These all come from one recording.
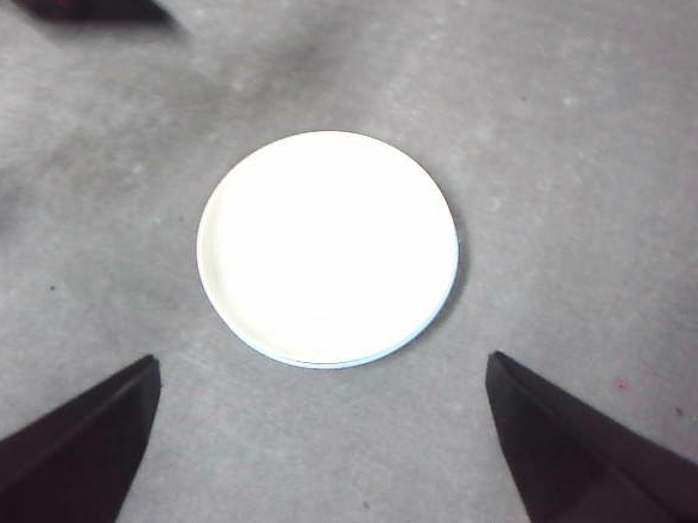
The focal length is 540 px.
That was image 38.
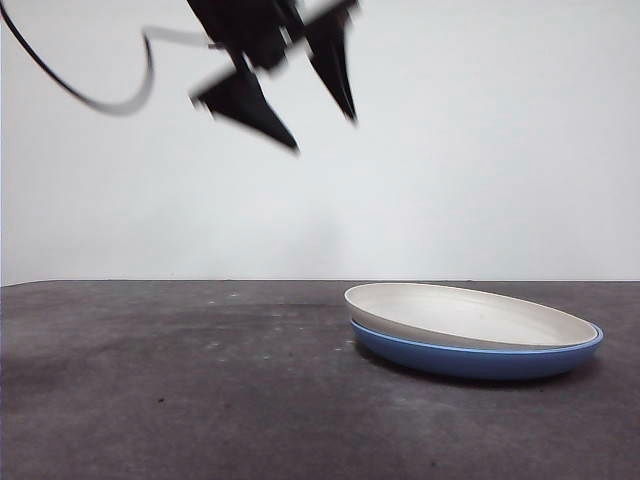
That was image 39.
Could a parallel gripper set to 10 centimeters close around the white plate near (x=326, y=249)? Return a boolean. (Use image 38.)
false
